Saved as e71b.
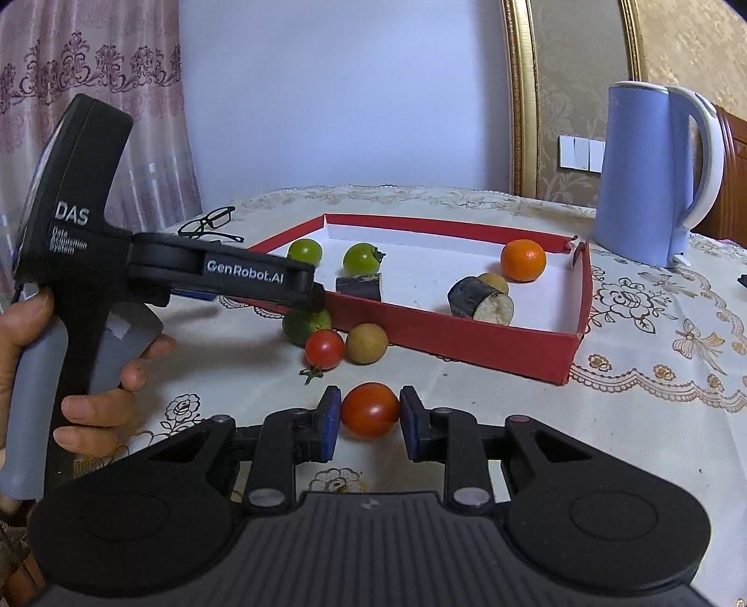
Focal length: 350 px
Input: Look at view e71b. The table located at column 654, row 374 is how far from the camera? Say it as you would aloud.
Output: one hundred seventy-four millimetres
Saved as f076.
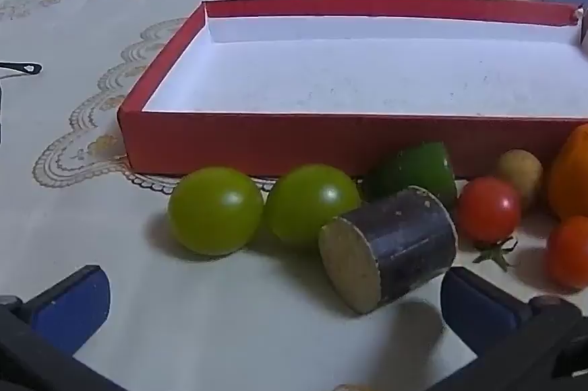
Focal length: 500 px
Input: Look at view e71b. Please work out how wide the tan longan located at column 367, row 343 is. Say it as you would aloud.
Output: twenty-seven millimetres
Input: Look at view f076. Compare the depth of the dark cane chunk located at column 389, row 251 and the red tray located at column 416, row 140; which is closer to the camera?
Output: the dark cane chunk
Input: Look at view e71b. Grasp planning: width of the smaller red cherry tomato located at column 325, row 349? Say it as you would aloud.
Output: twenty-five millimetres
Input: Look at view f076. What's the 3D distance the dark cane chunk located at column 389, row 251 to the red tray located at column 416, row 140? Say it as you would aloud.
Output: seventy-four millimetres
